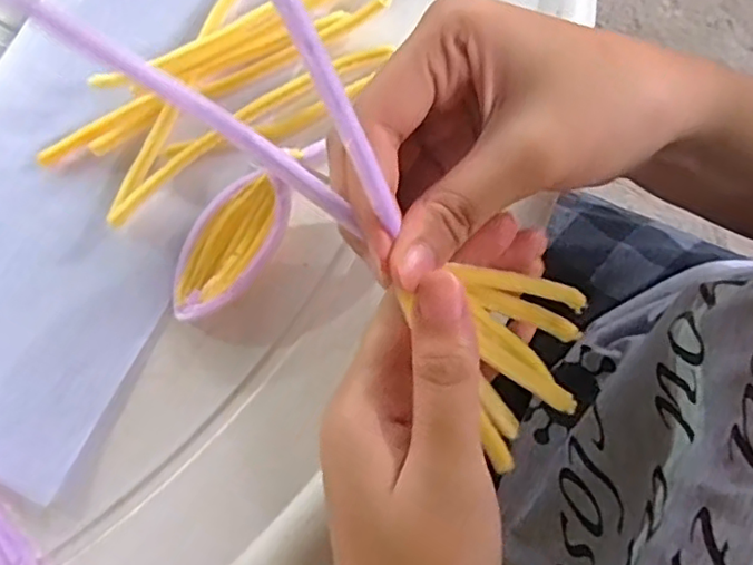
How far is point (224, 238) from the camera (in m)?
0.271
